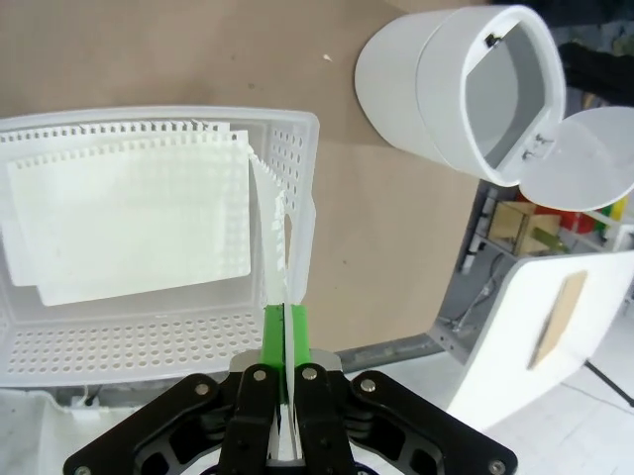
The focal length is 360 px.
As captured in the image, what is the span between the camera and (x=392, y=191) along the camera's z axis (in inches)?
14.98

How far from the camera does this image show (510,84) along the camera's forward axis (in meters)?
0.282

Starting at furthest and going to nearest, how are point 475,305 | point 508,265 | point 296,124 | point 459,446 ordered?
point 475,305, point 508,265, point 296,124, point 459,446

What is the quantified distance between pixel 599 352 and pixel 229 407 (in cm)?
331.7

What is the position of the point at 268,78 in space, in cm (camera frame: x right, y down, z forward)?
(-4.1, -14.1, 27.8)

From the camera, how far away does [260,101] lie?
28.4 centimetres

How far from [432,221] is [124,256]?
34.2cm

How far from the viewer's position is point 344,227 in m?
0.375

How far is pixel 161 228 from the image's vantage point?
29.3 centimetres

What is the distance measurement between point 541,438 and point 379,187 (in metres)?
1.960

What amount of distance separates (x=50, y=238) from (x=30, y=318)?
0.301 feet

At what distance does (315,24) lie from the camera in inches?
10.67

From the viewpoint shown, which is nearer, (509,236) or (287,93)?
(287,93)

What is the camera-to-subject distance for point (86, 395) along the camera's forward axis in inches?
44.45

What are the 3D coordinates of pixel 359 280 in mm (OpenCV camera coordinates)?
(48, 40, 416)

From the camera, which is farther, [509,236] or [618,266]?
[509,236]

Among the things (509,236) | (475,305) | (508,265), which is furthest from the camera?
(475,305)

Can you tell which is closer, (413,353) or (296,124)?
(296,124)

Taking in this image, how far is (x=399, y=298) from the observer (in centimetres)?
46.0

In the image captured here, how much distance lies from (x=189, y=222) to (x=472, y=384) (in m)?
0.674

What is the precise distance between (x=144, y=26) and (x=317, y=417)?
11.19 inches

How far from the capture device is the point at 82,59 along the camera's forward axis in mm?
208

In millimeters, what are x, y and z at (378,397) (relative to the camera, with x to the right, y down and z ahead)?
(18, 44, 97)
